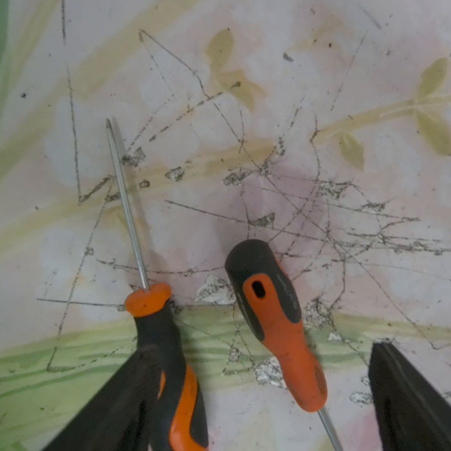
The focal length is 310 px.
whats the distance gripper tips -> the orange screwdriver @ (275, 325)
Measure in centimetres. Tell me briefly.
Something like 3.7 centimeters.
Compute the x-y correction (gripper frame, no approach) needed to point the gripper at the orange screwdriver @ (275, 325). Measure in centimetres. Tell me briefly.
You'd move 0.5 centimeters right and 2.1 centimeters down.
